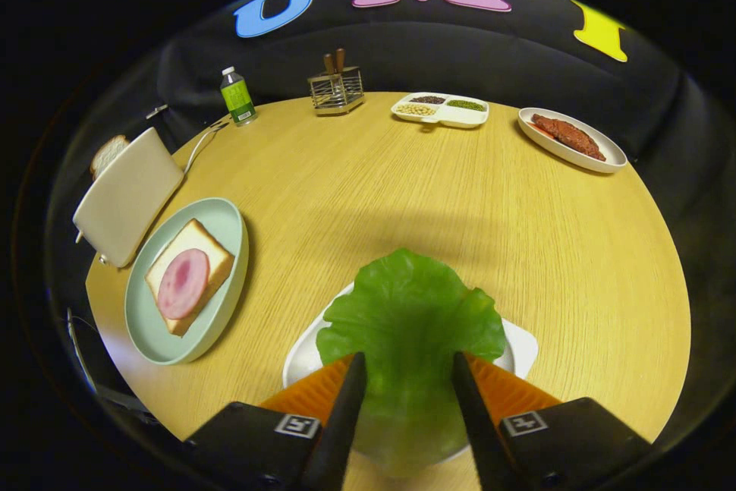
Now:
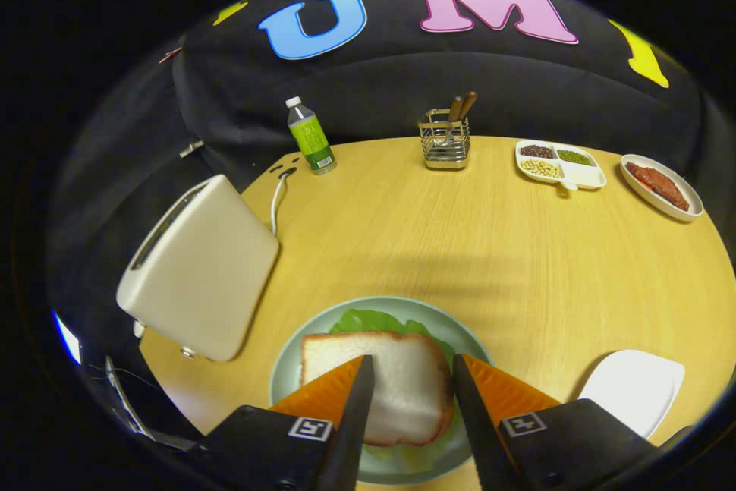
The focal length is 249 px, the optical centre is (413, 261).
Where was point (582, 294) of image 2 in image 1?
[374, 209]
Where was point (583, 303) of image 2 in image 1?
[369, 218]
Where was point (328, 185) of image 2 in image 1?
[240, 134]
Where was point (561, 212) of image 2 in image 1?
[407, 144]
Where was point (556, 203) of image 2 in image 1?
[409, 137]
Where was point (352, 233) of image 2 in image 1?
[229, 168]
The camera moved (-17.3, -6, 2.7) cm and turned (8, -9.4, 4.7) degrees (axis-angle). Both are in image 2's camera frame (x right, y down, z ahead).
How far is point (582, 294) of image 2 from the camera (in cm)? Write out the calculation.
In image 1: (374, 209)
Lens distortion: too large to triangulate
Depth by eye ~ 21.0 cm
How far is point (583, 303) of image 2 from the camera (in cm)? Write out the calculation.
In image 1: (369, 218)
Lens distortion: too large to triangulate
Depth by eye ~ 20.2 cm
